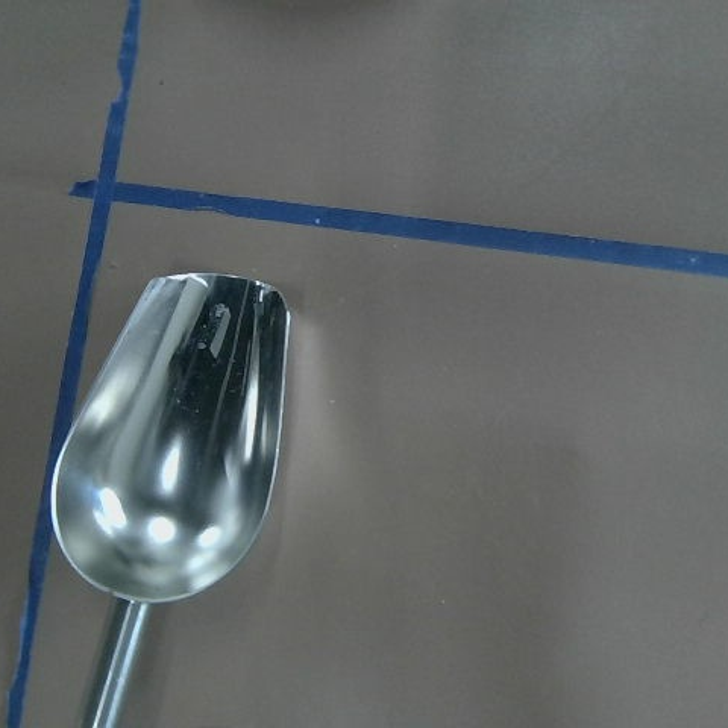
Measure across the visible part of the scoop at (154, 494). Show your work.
Physical size ≈ 9.4 cm
Edge pixels: (61, 453), (254, 539)
Size in pixels = √((254 − 61)² + (539 − 453)²) = 211 px
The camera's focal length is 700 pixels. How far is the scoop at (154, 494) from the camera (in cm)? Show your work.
Depth = focal length × physical size / size in pixels = 700 × 9.4 / 211 = 31.2 cm
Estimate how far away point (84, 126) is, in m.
0.362
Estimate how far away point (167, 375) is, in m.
0.319
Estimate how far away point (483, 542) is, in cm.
31.8
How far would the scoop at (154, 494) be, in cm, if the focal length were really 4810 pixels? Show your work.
Depth = focal length × physical size / size in pixels = 4810 × 9.4 / 211 = 214.3 cm
